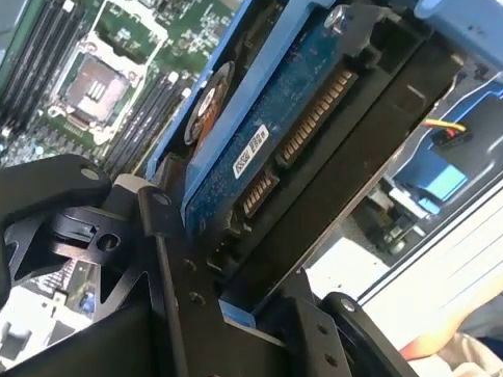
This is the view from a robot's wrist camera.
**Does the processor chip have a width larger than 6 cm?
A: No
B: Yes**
A

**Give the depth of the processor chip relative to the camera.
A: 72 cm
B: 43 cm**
B

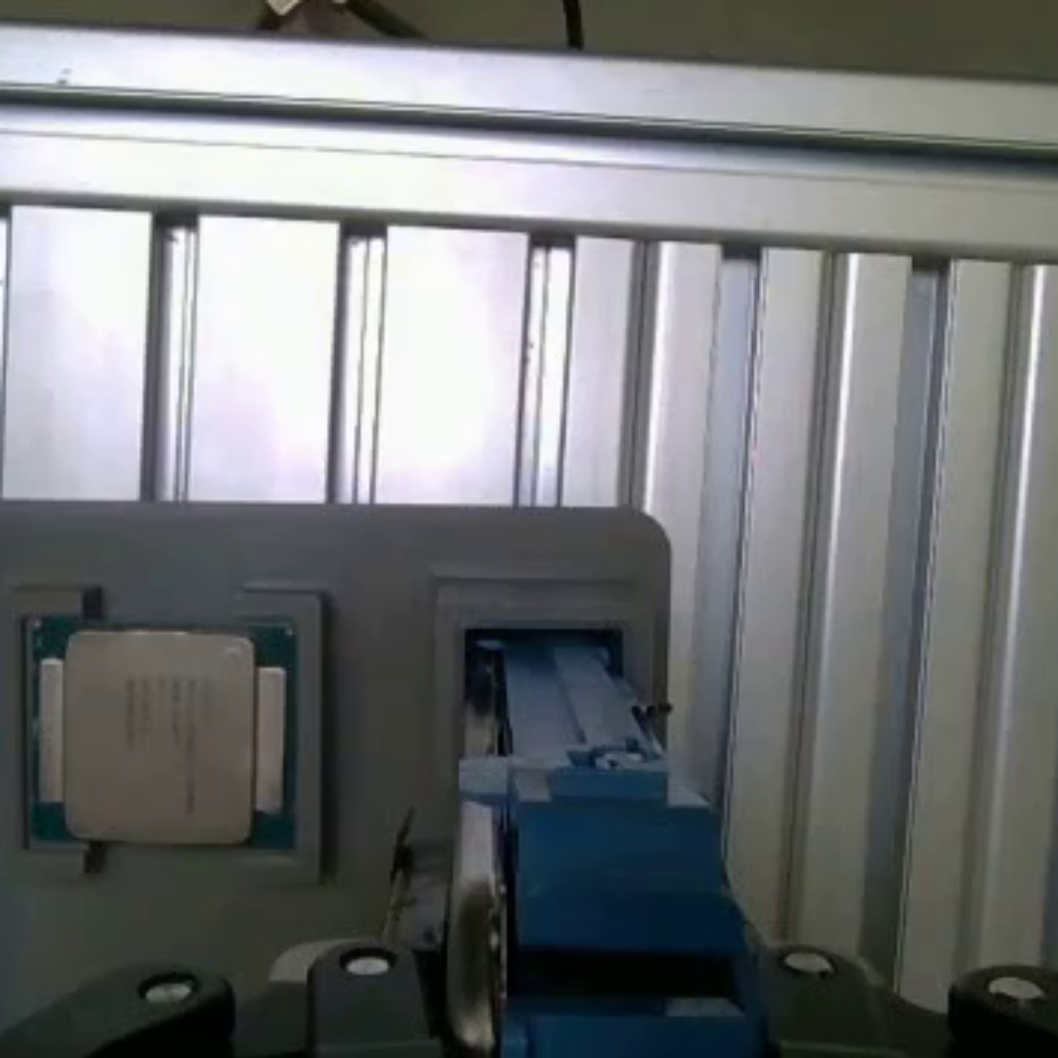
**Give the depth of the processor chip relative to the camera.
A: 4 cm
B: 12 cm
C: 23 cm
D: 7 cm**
C

